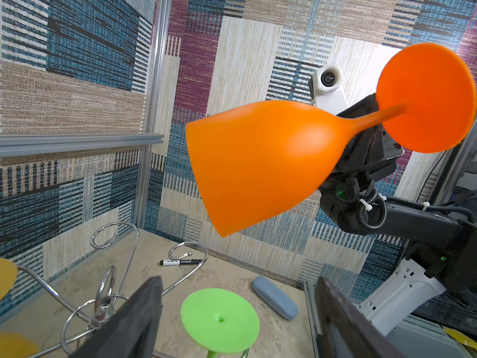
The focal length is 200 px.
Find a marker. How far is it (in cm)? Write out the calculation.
Pixel: (165, 262)
Edges: (160, 263), (201, 261)
Size in the image = √((201 − 160)² + (263 − 261)²) = 41 px
Real size ≈ 13.9 cm
Depth = focal length × real size ÷ size in the image = 200 × 13.9 ÷ 41 = 67.8 cm
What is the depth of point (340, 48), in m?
0.604
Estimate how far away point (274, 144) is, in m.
0.115
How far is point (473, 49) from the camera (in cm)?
55.4
